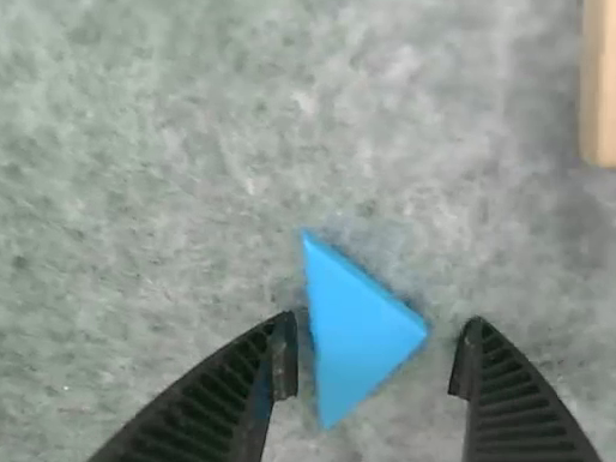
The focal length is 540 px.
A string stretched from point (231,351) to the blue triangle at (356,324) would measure 27 millimeters.
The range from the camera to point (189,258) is 117 millimeters.
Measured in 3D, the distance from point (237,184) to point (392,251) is 36 millimeters.
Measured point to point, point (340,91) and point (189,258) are 47 millimeters apart.
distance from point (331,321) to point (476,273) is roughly 35 millimeters
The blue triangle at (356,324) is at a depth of 115 millimeters.
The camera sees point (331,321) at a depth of 114 millimeters.
